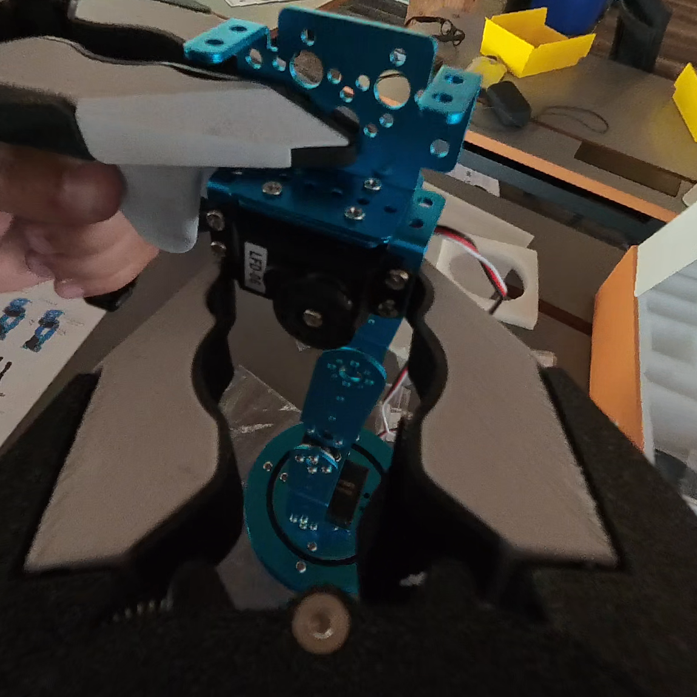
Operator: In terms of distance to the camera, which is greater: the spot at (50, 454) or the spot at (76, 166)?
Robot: the spot at (76, 166)
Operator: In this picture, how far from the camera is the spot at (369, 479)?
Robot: around 30.8 cm
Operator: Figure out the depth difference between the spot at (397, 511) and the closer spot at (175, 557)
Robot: around 24.0 cm
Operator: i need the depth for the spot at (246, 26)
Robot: around 11.3 cm
